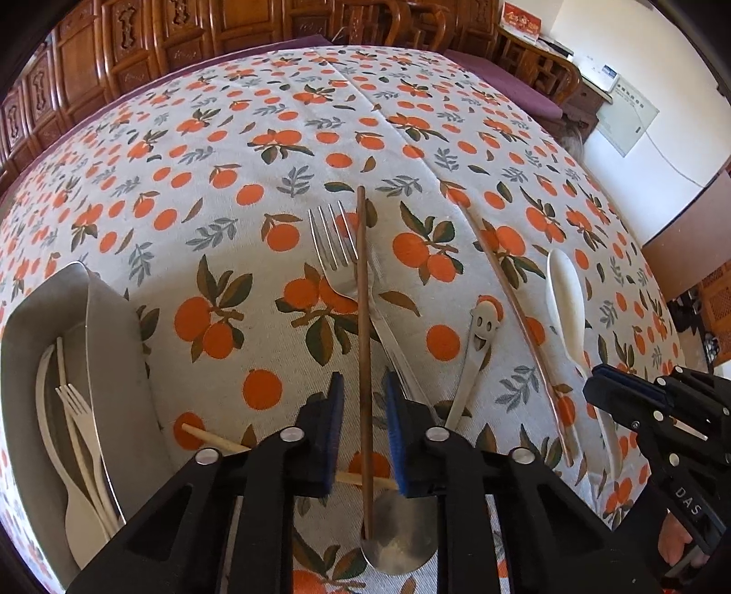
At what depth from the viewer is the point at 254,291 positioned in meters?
0.152

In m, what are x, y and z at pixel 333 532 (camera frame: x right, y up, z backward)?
(-0.016, -0.110, -0.108)

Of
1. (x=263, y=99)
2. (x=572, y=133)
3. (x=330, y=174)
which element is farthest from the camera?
(x=572, y=133)

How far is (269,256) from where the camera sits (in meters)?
0.162

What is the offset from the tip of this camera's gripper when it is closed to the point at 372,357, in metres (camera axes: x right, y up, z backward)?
(0.004, 0.010, -0.016)

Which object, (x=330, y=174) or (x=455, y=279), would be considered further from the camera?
(x=330, y=174)

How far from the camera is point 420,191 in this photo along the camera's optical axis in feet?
0.654

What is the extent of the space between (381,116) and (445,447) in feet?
0.974

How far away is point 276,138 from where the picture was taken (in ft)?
0.688

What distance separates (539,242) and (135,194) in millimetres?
356

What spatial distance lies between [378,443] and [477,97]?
46.9 cm

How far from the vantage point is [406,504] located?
116mm

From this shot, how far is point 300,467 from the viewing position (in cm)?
7.0

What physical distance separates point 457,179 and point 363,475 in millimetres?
229

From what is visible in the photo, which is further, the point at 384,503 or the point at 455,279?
the point at 455,279

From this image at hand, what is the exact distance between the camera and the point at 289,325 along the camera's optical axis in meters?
0.147

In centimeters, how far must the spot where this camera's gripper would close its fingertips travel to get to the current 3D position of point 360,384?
0.9

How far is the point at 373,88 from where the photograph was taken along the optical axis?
0.896 feet

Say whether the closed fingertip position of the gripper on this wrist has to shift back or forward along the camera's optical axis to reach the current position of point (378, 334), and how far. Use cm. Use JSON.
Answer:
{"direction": "forward", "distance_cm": 2.1}

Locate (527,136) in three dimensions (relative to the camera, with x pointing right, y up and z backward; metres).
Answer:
(0.225, 0.242, -0.286)

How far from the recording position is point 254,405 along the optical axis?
0.128m

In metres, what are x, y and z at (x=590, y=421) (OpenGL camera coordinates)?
(0.164, -0.080, -0.144)

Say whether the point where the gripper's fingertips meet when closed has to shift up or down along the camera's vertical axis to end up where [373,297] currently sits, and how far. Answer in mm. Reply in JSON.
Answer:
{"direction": "up", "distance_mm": 42}

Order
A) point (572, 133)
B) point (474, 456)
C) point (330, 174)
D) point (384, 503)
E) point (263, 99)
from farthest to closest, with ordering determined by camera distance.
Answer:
point (572, 133) > point (263, 99) > point (330, 174) > point (384, 503) > point (474, 456)

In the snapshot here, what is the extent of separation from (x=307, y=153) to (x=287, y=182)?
40 mm

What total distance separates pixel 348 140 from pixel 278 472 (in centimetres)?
24.8

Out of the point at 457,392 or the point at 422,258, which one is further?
the point at 422,258
